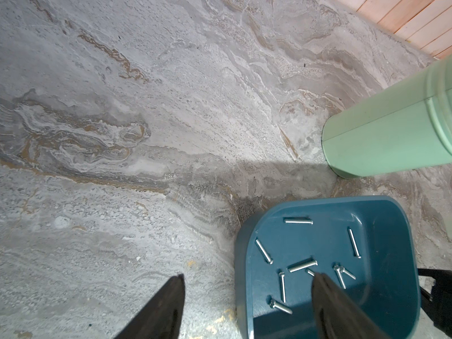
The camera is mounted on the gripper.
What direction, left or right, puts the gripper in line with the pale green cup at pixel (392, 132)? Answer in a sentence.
For alignment with the pale green cup at pixel (392, 132), the direction of travel is right.
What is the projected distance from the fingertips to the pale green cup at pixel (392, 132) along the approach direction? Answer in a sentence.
Along the tool axis, the pale green cup at pixel (392, 132) sits beyond the tool tip by 13.9 centimetres.
